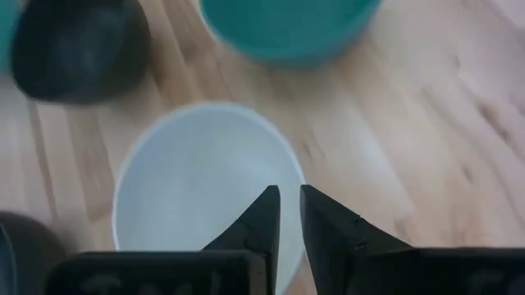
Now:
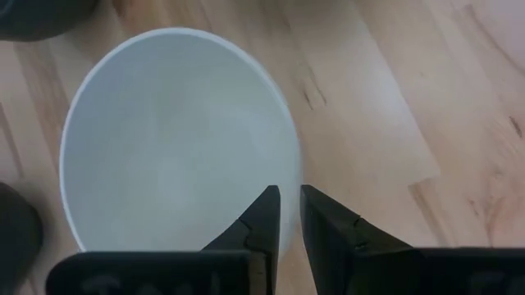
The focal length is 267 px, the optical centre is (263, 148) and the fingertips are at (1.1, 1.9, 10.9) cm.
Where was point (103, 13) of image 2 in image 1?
[146, 85]
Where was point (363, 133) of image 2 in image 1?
[354, 179]
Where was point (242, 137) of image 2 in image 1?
[257, 183]
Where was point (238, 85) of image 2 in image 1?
[256, 143]
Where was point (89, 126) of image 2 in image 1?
[141, 176]
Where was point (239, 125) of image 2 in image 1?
[255, 173]
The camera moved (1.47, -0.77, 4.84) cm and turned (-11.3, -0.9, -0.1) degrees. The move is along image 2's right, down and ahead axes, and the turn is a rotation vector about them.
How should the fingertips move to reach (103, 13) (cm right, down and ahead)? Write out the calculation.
In image 1: (146, 85)
Lens distortion: small
Without the rotation = (146, 85) rotated by (11.3, 0.9, 0.1) degrees = (143, 26)
Disparity in x = 143 - 103 = 40 px
Pixels from centre = 143 - 263 = -120 px
Depth = (focal length * move right - pixels from centre * move ahead) / disparity = (267 * 1.47 - (-120) * 4.84) / 40 = (392.49 - (-580.8)) / 40 = 973.29 / 40 = 24.3 cm
Right of the camera ≈ -14.7 cm
Down from the camera ≈ -12.5 cm
From the fingertips = (right, down, depth) - fingertips = (-14.7, -12.5, 24.3) - (1.1, 1.9, 10.9) = (-15.8, -14.4, 13.4) cm
Between the fingers? no
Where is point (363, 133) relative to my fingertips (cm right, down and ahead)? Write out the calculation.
In image 1: (354, 179)
Lens distortion: small
Without the rotation = (354, 179) rotated by (11.3, 0.9, 0.1) degrees = (358, 126)
Disparity in y = 126 - 133 = -7 px, too small to triangulate
Depth by eye ≈ 17.6 cm
Right of the camera = (x - centre x) * depth / focal length = (363 - 263) * 17.6 / 267 = 6.6 cm
Down from the camera = (y - centre y) * depth / focal length = (133 - 148) * 17.6 / 267 = -1.0 cm
From the fingertips = (right, down, depth) - fingertips = (6.6, -1.0, 17.6) - (1.1, 1.9, 10.9) = (5.5, -2.9, 6.7) cm
Between the fingers? no
